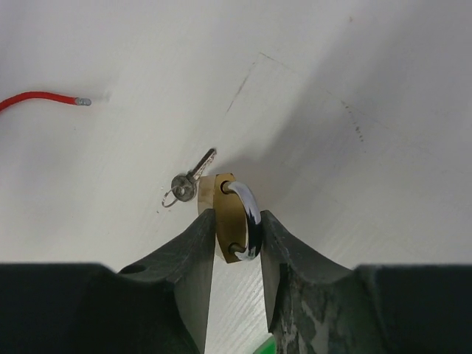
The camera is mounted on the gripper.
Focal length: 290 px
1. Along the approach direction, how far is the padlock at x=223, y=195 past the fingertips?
0.6 in.
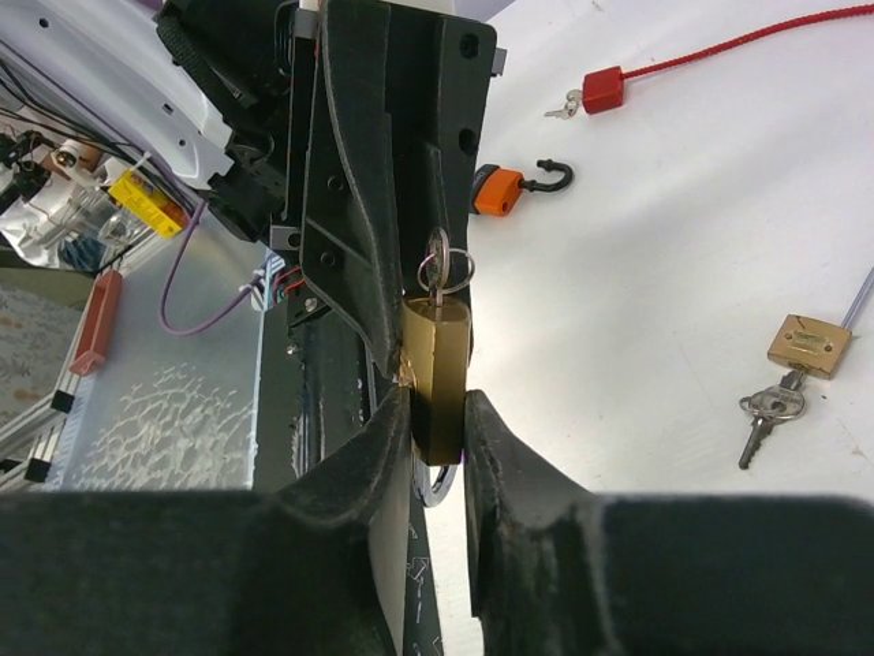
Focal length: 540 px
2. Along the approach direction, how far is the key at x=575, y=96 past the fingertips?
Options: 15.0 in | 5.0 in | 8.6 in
15.0 in
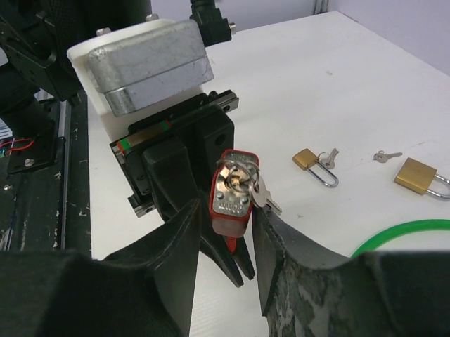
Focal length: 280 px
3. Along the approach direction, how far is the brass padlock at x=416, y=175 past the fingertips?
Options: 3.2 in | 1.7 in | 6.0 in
6.0 in
